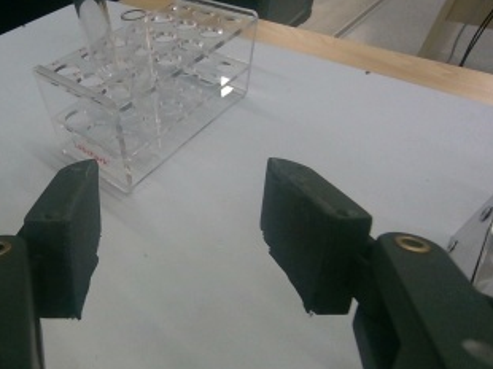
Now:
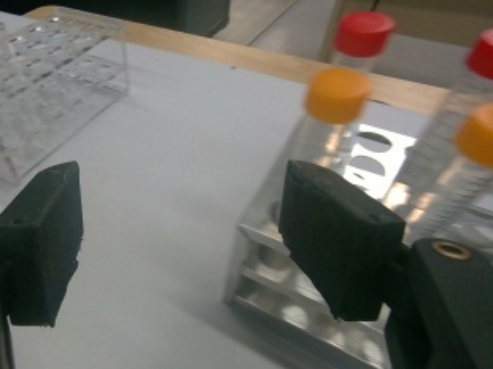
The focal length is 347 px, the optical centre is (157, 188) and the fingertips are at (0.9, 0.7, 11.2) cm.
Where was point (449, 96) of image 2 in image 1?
out of view
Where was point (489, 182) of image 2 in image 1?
out of view
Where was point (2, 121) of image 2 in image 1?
[127, 124]
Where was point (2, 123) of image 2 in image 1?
[127, 125]
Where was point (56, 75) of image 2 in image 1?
[183, 73]
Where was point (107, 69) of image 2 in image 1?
[228, 67]
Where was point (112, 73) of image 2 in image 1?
[234, 73]
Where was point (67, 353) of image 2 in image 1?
out of view
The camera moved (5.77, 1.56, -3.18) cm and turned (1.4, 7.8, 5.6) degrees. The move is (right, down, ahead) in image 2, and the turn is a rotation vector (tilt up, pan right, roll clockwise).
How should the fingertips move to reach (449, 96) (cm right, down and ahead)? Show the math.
Match in image 1: out of view, so can't triangulate
Depth ~ 14.7 cm
Right of the camera ~ 12.5 cm
Down from the camera ~ -4.0 cm
Offset = (right, down, depth) - fingertips = (12.5, -4.0, 14.7) - (0.9, 0.7, 11.2) = (11.6, -4.7, 3.5) cm
Between the fingers? no
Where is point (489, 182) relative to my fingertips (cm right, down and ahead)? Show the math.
Match in image 1: out of view, so can't triangulate
Depth ~ 11.0 cm
Right of the camera = (x - centre x) * depth / focal length = (489 - 157) * 11.0 / 347 = 10.5 cm
Down from the camera = (y - centre y) * depth / focal length = (182 - 188) * 11.0 / 347 = -0.2 cm
Offset = (right, down, depth) - fingertips = (10.5, -0.2, 11.0) - (0.9, 0.7, 11.2) = (9.6, -0.9, -0.2) cm
Between the fingers? no
